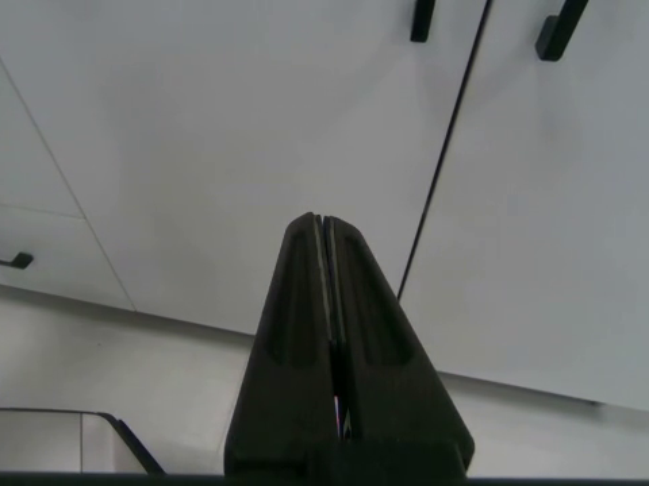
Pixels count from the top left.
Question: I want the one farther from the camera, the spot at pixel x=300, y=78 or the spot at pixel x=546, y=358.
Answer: The spot at pixel x=546, y=358, I'd say.

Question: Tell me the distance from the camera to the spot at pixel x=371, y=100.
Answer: The camera is 37.9 centimeters from the spot at pixel x=371, y=100.

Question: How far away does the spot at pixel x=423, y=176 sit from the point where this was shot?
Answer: 43.4 centimeters or so.

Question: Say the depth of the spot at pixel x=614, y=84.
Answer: It's roughly 34.4 centimeters from the lens.

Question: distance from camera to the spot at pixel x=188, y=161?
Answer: It's roughly 45.2 centimeters from the lens.

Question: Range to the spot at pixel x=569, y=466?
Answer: Its depth is about 73.1 centimeters.

